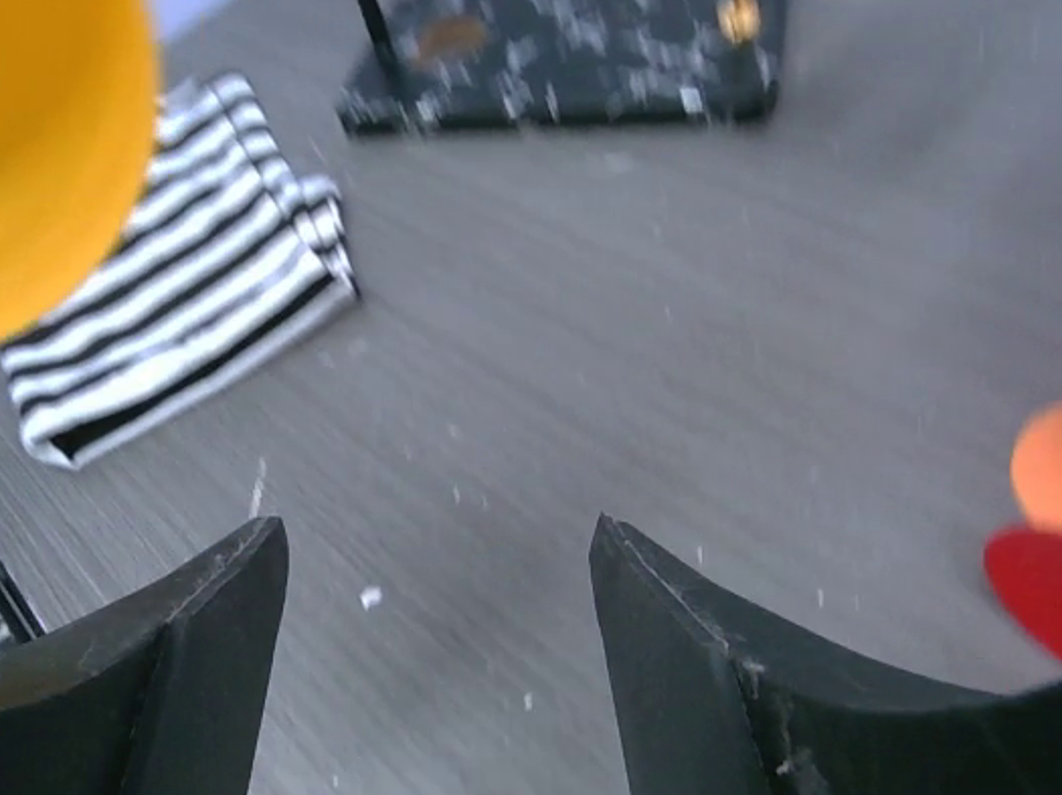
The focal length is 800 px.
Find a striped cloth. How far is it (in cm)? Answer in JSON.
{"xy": [227, 266], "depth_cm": 45.6}
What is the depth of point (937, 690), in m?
0.070
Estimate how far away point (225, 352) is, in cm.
41.4
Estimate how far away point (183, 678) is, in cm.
9.4
